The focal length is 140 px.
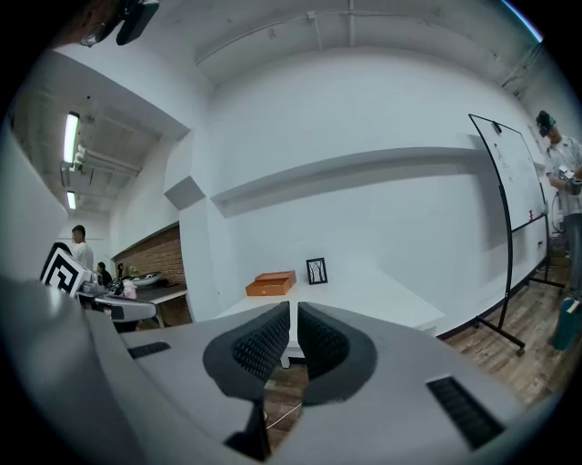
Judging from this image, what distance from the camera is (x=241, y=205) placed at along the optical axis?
1.202 m

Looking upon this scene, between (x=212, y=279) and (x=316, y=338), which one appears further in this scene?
(x=212, y=279)

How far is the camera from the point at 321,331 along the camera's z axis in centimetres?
7.3

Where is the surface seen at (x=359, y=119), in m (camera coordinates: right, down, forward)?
(0.506, -0.855, 0.802)

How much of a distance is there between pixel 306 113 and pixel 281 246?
1.115 meters

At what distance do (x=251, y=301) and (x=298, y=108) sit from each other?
148.0 centimetres

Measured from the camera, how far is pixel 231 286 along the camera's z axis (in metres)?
1.127

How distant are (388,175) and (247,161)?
1.119 meters

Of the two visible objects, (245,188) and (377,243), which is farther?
(245,188)

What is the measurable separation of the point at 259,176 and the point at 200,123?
96.3 cm

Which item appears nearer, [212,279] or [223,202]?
[212,279]

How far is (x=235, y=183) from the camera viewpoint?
3.368ft

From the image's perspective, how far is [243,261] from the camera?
1174 millimetres

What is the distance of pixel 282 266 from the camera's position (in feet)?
3.546

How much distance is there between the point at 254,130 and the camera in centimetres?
100.9

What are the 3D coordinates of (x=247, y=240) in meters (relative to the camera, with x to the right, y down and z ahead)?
(-0.390, 0.066, 1.169)

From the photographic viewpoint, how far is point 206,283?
104.1 centimetres
